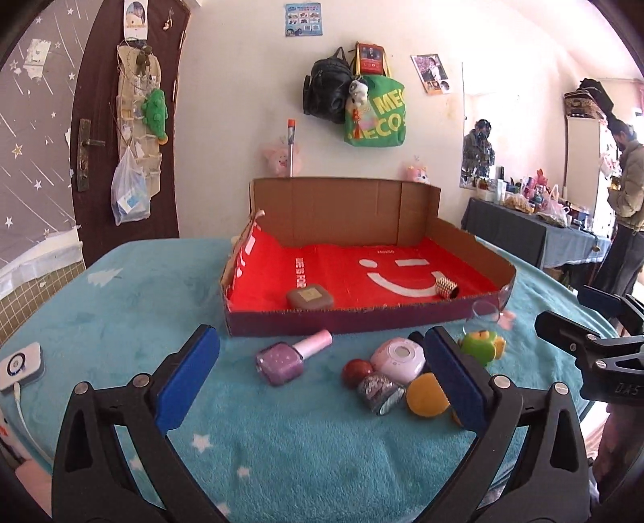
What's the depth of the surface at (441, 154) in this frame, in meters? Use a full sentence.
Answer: The estimated depth of the surface at (441, 154) from the camera is 1.294 m.
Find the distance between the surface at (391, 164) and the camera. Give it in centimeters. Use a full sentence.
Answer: The surface at (391, 164) appears at a camera distance of 131.0 cm.
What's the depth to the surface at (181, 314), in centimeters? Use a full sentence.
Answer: The surface at (181, 314) sits 26.9 cm from the camera.
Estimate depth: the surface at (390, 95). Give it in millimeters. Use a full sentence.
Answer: Relative to the camera, the surface at (390, 95) sits at a depth of 1006 mm.
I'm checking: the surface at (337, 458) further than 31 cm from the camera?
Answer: no
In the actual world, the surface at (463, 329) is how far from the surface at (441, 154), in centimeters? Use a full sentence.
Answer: distance from the surface at (463, 329) to the surface at (441, 154) is roughly 138.1 cm
